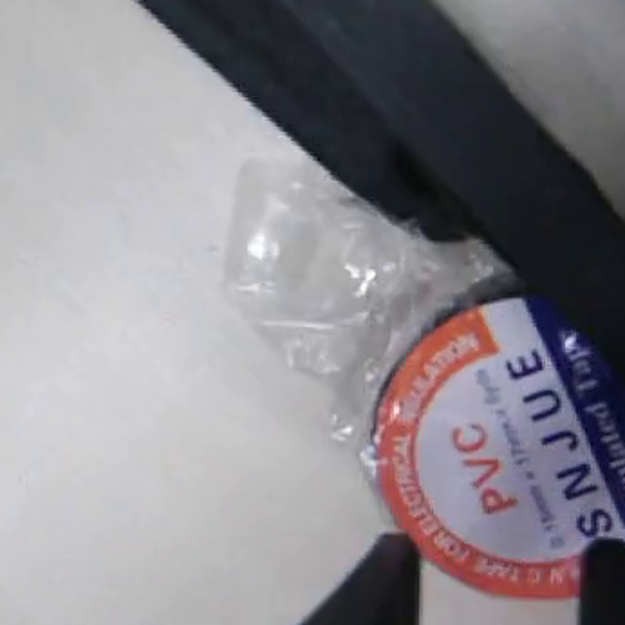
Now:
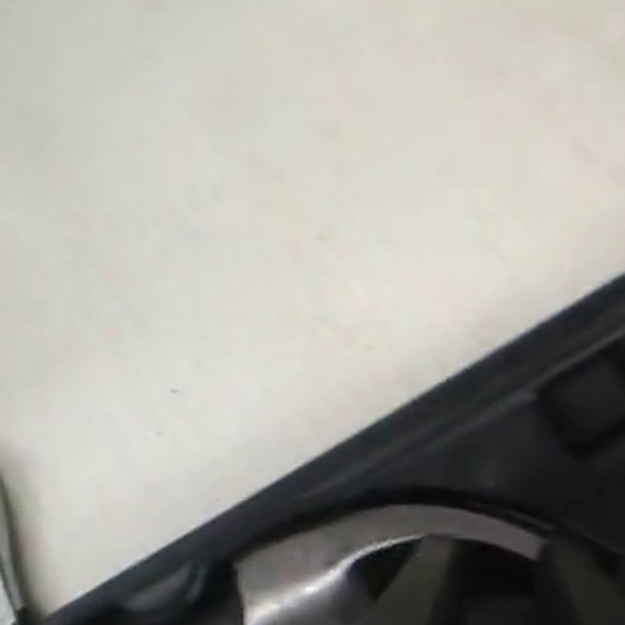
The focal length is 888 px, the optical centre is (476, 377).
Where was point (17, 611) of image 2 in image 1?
out of view
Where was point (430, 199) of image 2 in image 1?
out of view
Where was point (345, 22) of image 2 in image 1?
out of view
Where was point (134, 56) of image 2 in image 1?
out of view
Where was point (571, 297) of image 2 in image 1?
out of view
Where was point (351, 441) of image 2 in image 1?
out of view
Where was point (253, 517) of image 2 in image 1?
out of view
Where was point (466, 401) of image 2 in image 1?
out of view
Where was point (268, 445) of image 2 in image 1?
out of view
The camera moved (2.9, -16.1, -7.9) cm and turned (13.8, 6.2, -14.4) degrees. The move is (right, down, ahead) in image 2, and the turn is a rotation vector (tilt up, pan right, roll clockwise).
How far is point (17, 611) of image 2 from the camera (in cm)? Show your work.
In image 1: out of view, so can't triangulate
Depth by eye: about 21.3 cm
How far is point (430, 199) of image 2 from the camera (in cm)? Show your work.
In image 1: out of view, so can't triangulate
Depth by eye: about 21.1 cm
